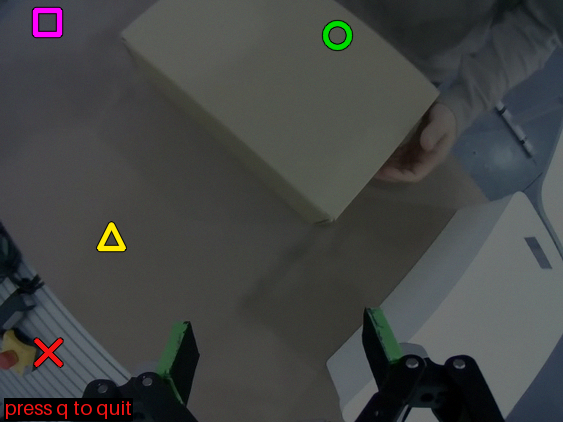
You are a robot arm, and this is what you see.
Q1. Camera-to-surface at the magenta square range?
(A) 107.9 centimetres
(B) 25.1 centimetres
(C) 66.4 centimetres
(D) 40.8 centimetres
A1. (D) 40.8 centimetres

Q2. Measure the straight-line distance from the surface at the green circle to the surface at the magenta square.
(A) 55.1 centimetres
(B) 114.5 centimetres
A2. (A) 55.1 centimetres

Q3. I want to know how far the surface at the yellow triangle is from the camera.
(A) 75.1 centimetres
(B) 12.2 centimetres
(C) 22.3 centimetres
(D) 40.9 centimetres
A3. (D) 40.9 centimetres

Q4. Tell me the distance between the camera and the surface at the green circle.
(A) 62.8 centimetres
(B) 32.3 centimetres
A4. (B) 32.3 centimetres

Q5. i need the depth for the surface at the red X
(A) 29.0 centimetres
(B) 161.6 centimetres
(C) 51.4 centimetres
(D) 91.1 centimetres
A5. (C) 51.4 centimetres

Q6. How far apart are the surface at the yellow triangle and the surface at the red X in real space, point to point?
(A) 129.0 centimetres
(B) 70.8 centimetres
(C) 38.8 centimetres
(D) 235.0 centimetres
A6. (C) 38.8 centimetres

